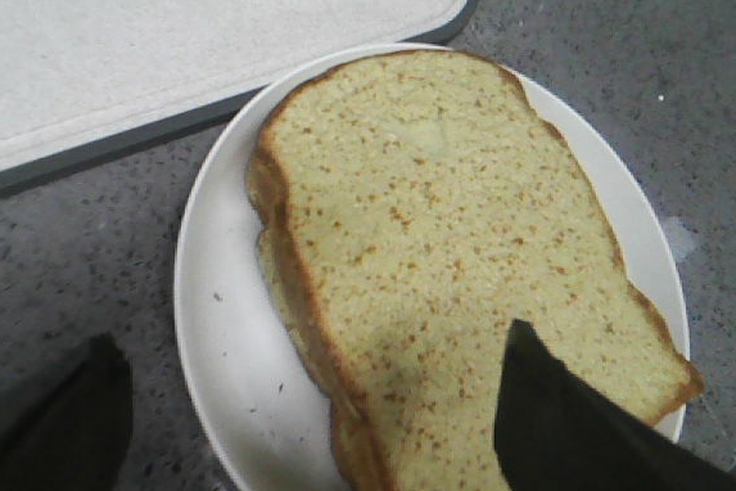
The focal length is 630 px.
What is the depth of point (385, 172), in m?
0.187
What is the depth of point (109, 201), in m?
0.202
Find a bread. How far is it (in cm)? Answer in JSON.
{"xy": [432, 216], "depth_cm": 18.7}
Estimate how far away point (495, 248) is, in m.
0.191
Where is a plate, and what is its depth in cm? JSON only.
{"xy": [261, 410], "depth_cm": 19.0}
